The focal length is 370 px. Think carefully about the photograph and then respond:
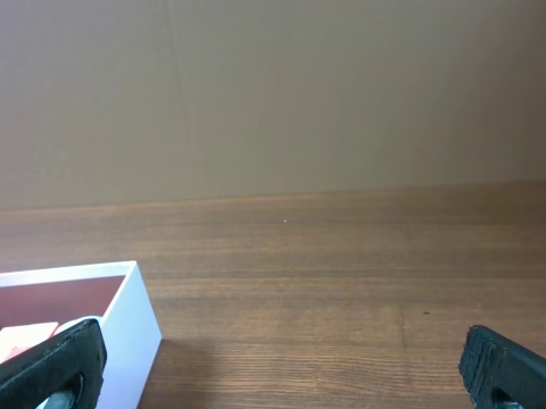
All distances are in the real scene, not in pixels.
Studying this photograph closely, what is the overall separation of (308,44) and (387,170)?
23.3 centimetres

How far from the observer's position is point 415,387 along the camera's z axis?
0.922ft

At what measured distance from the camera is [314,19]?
1.669 feet

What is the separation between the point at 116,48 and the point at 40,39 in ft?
0.390

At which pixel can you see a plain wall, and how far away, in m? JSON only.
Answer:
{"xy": [294, 92], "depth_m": 0.559}

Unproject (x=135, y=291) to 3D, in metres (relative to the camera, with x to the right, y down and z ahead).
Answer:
(-0.114, 0.073, 0.313)

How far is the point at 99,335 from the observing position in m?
0.095

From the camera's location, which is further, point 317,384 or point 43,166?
point 43,166

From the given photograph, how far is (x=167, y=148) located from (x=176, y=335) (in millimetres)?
354

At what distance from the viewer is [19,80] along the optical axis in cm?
60.4

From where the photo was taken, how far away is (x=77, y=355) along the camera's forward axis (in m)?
0.084

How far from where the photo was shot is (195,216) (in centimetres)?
60.3

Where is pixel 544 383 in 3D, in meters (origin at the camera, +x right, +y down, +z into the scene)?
(0.049, 0.032, 0.064)

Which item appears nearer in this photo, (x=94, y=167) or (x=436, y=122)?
(x=436, y=122)

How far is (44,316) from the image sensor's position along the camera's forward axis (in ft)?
1.140

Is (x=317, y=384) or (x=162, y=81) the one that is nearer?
(x=317, y=384)

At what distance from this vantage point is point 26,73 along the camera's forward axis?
1.961ft

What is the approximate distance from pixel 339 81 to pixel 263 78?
0.374ft
